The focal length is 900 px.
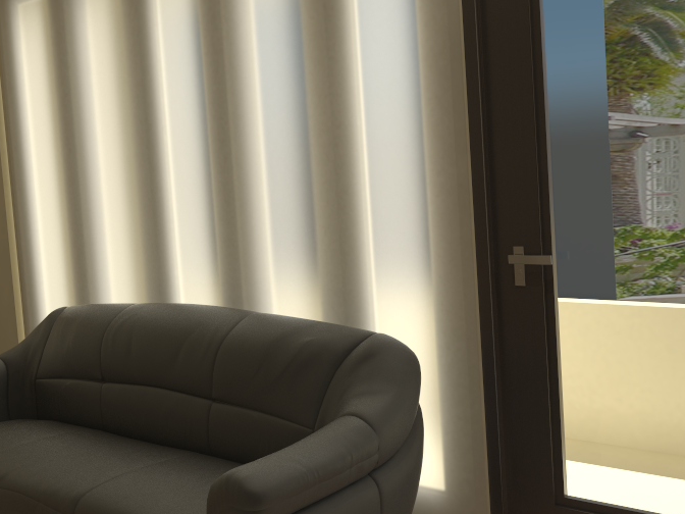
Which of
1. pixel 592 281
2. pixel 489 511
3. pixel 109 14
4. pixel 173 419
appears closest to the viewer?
pixel 592 281

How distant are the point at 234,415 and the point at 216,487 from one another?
0.79 meters

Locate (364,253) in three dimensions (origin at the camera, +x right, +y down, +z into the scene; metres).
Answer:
(0.08, -0.01, 3.34)

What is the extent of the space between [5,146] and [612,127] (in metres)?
3.44

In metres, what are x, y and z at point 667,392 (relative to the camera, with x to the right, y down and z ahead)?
(0.98, 0.41, 2.76)

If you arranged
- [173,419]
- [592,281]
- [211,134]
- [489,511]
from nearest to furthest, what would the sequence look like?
[592,281] < [489,511] < [173,419] < [211,134]

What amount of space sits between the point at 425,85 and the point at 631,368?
115 cm

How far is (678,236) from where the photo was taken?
105 inches

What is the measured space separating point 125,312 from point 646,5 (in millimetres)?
2371

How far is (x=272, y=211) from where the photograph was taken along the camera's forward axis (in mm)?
3618

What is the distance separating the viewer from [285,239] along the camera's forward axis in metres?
3.59

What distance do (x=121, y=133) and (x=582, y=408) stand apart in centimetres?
243

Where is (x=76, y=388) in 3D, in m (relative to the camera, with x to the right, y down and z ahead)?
(-1.13, 0.56, 3.86)

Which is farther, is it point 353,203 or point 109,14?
point 109,14

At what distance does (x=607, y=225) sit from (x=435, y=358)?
772 mm

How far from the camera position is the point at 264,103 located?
358 cm

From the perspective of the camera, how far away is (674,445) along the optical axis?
2762 millimetres

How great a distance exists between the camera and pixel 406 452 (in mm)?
2934

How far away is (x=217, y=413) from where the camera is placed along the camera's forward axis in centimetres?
330

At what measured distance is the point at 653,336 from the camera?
2.76 m

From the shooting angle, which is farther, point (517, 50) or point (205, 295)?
point (205, 295)

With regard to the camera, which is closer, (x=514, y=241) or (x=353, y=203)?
(x=514, y=241)

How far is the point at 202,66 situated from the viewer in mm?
3778
